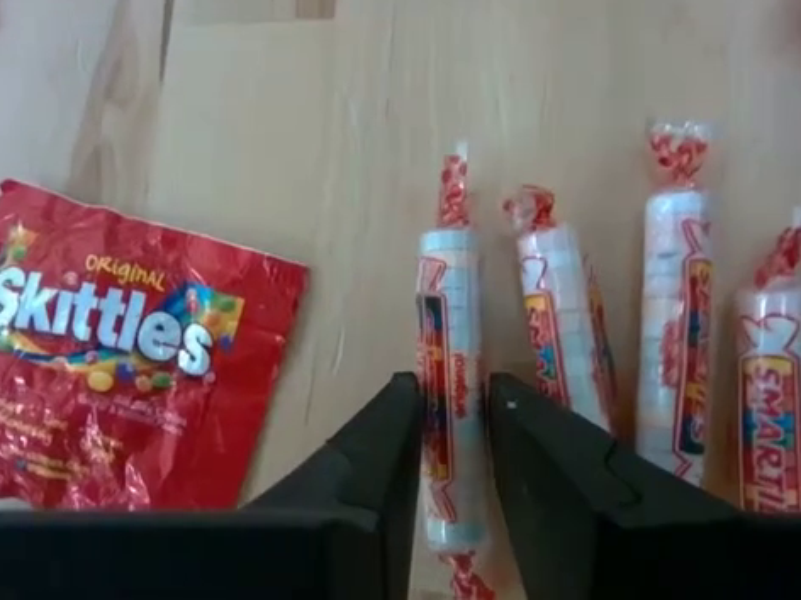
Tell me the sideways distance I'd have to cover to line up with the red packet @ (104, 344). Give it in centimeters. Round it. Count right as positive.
-8
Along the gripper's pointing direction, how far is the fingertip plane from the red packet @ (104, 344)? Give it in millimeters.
16
